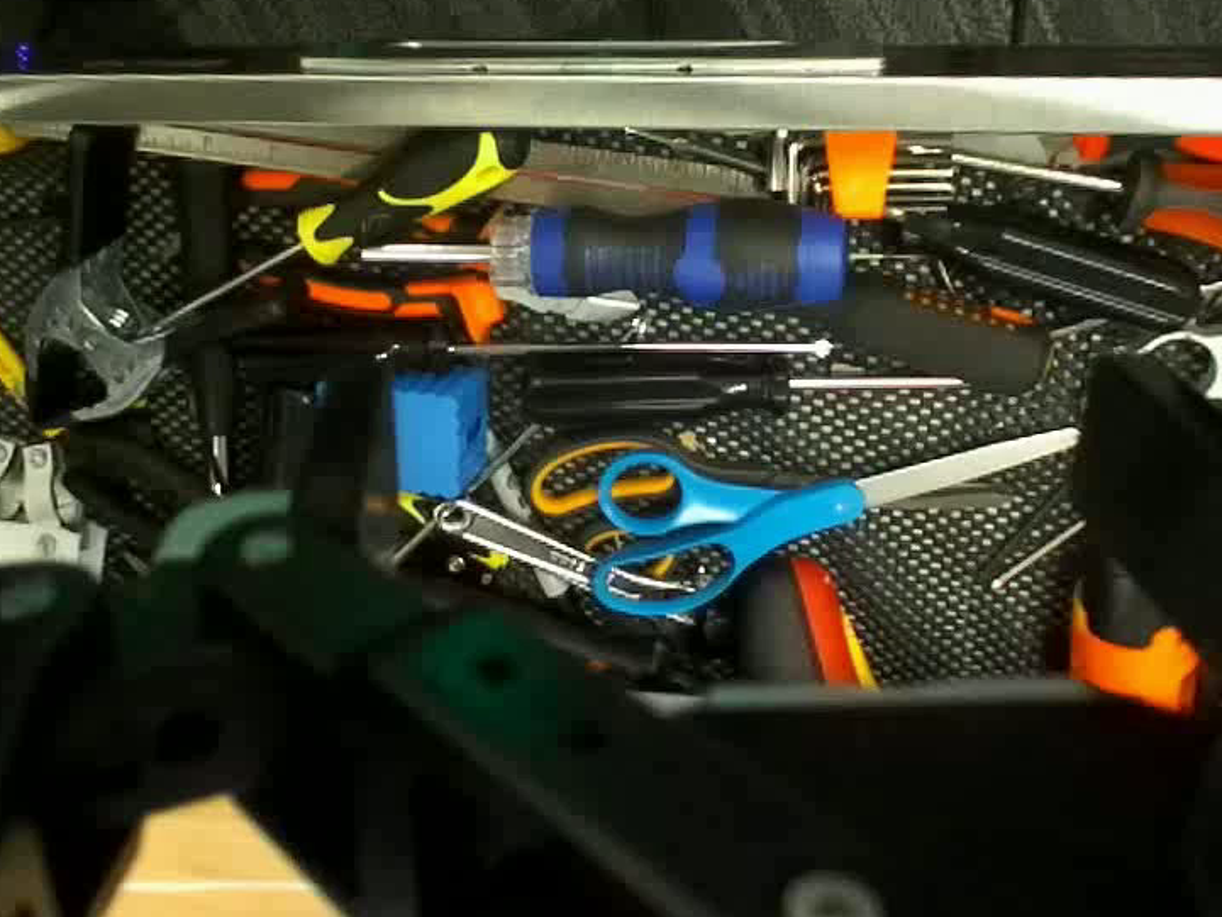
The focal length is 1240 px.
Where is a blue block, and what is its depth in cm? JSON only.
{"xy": [441, 399], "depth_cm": 49.5}
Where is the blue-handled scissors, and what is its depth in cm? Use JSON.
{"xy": [734, 517], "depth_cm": 53.2}
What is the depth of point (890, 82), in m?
0.439
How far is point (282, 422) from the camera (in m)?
0.532
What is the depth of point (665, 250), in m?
0.482
